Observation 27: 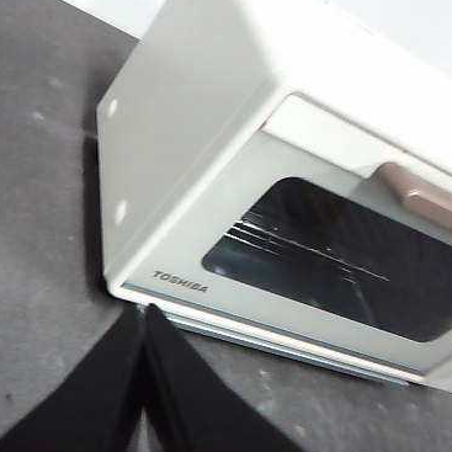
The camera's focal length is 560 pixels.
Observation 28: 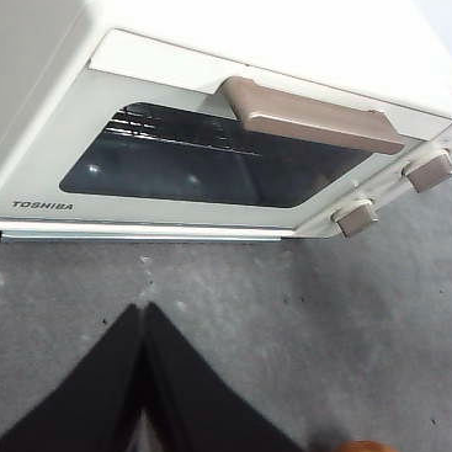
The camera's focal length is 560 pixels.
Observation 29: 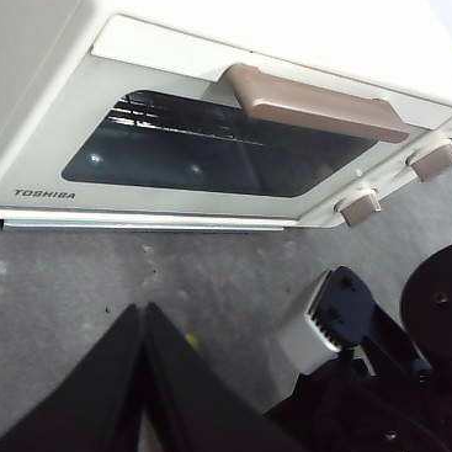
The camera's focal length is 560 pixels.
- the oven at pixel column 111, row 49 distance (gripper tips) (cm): 15
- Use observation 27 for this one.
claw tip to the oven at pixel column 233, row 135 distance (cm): 18
